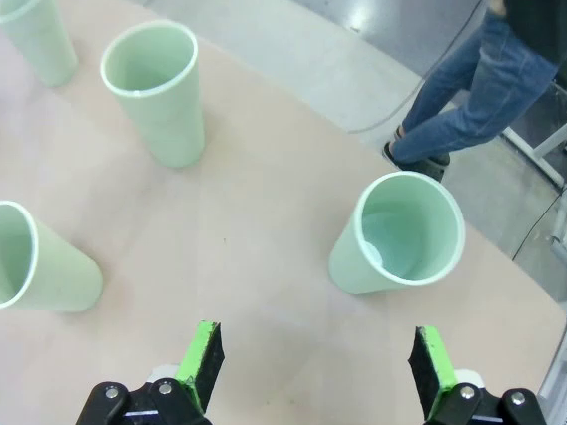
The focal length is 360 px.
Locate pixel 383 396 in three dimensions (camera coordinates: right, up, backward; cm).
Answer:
(11.5, -21.2, -36.4)

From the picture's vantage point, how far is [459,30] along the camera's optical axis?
6.105 ft

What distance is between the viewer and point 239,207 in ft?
1.38

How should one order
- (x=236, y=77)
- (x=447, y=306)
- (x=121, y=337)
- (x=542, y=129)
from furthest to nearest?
(x=542, y=129) → (x=236, y=77) → (x=447, y=306) → (x=121, y=337)

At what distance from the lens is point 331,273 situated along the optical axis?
39.0cm

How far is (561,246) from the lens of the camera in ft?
4.66

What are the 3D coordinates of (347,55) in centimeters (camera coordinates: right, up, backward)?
(32.1, 79.9, -167.9)

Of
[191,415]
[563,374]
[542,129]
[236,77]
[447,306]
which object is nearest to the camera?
[191,415]

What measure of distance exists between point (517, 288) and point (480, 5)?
8.264 feet

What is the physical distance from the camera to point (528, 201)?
1.53 meters

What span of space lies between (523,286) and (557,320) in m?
0.09

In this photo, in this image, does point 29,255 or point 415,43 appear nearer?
point 29,255

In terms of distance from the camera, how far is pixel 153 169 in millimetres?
425

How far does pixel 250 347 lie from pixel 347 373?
4.50 inches

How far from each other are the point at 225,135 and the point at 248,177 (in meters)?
0.07

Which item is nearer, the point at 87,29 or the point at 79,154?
the point at 79,154

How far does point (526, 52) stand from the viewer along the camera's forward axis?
25.32 inches

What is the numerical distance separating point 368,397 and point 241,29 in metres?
1.78

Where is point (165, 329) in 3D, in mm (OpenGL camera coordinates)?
(-133, -129, -370)

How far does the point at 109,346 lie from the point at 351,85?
156.0 centimetres

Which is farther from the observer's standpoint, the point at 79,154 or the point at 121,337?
the point at 79,154

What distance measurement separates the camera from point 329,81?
1.61m

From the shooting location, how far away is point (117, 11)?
0.51m
